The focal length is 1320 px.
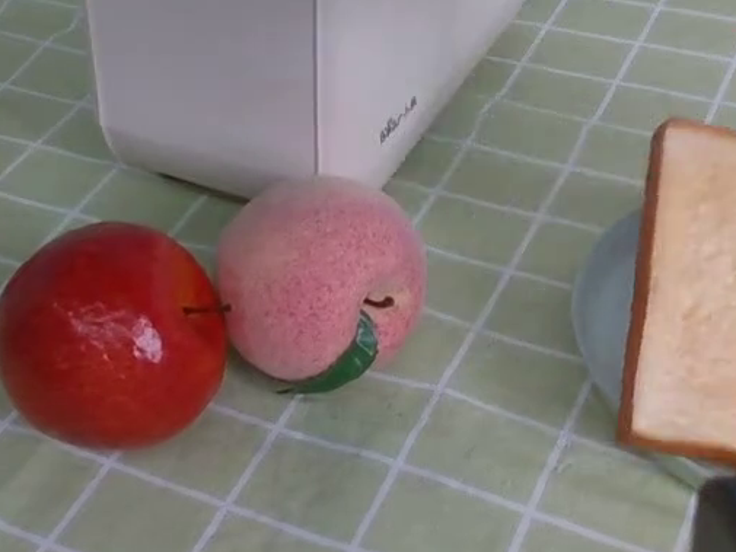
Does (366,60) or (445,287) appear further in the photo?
(445,287)

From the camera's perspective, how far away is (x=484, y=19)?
24.45 inches

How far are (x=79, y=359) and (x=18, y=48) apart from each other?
1.080 ft

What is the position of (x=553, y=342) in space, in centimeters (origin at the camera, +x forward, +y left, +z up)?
(52.1, -7.2, -2.6)

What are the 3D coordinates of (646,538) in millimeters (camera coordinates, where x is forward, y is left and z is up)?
(449, -92, -87)

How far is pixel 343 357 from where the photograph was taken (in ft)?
1.549

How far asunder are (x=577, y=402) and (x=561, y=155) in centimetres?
15.8

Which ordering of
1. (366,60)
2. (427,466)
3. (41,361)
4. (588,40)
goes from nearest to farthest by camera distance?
(41,361) → (427,466) → (366,60) → (588,40)

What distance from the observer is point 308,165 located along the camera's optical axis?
533mm

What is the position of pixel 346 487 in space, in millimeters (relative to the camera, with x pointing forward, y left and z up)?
(468, 8, -75)

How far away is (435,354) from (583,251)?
0.291 feet

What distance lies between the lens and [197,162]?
56.4 centimetres

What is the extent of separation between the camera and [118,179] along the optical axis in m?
0.611

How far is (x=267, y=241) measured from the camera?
0.467 m

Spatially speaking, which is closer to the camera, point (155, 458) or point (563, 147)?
point (155, 458)

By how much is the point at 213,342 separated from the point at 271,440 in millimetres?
46

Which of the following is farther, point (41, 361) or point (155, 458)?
point (155, 458)

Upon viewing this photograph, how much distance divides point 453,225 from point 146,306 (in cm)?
18.0

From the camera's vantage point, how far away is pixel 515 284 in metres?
0.548

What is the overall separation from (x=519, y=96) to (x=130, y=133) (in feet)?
0.659

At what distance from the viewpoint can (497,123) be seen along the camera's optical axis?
0.640 meters

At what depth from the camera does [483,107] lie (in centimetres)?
65.2

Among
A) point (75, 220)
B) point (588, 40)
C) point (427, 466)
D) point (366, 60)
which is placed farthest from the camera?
point (588, 40)
